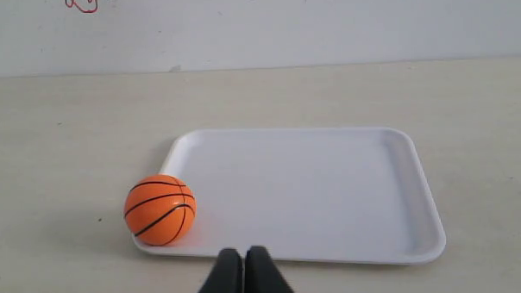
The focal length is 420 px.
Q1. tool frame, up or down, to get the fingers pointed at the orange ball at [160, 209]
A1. down

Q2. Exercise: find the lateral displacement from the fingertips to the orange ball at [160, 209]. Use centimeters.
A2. left by 6.4 centimeters

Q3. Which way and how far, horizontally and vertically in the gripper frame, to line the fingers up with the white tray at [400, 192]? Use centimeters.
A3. right by 14.7 centimeters, down by 8.8 centimeters

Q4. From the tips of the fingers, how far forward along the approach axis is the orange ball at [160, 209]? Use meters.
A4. around 0.204 meters

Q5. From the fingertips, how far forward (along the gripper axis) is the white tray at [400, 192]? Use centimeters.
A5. around 25.6 centimeters

